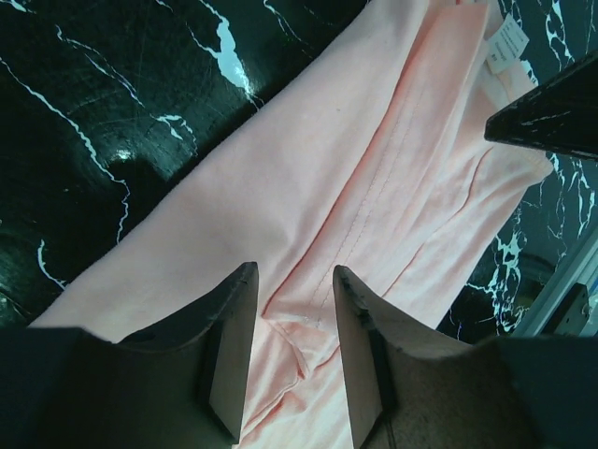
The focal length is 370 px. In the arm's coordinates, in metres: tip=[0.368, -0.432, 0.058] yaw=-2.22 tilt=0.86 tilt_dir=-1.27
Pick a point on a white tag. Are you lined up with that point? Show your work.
White tag: pixel (507, 44)
Where the gripper would land, going straight down: (267, 260)
Offset right in the picture ≈ 0.180 m
Offset up in the picture ≈ 0.122 m
Picture right, in the arm's axes = (cos(yaw), sin(yaw)) = (cos(-2.22), sin(-2.22)) = (-0.605, -0.797)
Picture up, in the arm's axes = (-sin(yaw), cos(yaw)) = (0.797, -0.605)
Move = offset right × picture right + offset up × picture up = 0.180 × (-0.605, -0.797) + 0.122 × (0.797, -0.605) = (-0.012, -0.217) m
New position = tip + move = (0.368, -0.432) + (-0.012, -0.217) = (0.356, -0.649) m
Length of the move = √((-0.012)² + (-0.217)²) = 0.217 m
Lined up (within 0.02 m)? 0.217 ≥ 0.02, so no
